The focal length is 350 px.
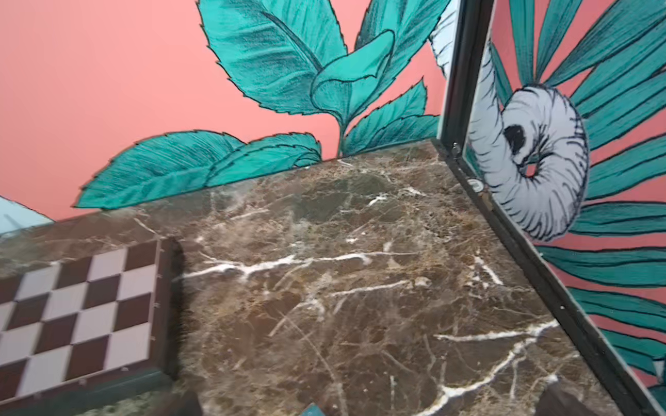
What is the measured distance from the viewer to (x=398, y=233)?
15.77 inches

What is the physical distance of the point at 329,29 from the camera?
412 millimetres

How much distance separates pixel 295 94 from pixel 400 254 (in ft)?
0.77

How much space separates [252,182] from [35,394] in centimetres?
28.6

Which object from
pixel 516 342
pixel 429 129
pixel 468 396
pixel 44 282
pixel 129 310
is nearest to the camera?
pixel 468 396

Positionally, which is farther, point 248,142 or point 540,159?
point 248,142

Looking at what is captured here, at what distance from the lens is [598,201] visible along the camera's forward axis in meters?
0.32

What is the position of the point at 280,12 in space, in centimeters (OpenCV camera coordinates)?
(-5.6, -20.0, 39.2)

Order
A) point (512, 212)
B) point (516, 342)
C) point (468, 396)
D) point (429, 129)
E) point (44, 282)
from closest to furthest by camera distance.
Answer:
point (468, 396) < point (516, 342) < point (44, 282) < point (512, 212) < point (429, 129)

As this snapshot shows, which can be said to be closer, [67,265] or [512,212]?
[67,265]

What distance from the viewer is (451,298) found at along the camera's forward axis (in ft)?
1.11

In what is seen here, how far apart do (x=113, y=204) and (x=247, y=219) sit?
0.20m

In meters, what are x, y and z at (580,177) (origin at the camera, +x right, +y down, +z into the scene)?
(0.252, -0.028, 0.332)

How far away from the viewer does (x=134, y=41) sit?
38.5cm

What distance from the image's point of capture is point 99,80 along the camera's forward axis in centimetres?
40.1

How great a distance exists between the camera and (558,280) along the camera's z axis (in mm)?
370

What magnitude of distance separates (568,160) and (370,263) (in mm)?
231

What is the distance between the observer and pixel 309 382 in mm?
302

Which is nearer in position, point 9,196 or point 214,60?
point 214,60

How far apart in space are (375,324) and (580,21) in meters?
0.32

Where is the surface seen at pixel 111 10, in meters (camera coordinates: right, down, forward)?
(-0.216, -0.181, 0.364)

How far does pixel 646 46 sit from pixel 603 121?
0.06 m

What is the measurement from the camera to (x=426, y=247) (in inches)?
15.16
